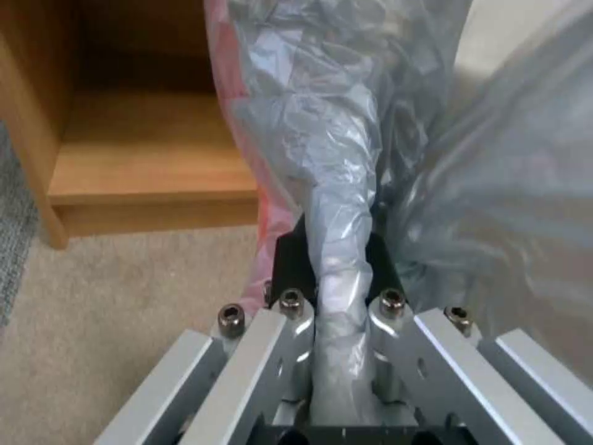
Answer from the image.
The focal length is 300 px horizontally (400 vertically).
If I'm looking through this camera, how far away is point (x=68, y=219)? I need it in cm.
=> Its depth is about 37.8 centimetres.
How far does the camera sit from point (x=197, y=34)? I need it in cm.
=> Depth: 57.4 centimetres.
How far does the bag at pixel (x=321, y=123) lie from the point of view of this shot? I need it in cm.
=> 11.5 centimetres or so.
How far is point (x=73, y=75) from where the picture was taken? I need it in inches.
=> It's 17.7 inches away.
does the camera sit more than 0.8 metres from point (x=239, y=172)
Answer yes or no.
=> no
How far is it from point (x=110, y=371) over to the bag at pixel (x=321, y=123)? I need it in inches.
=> It's about 13.1 inches.
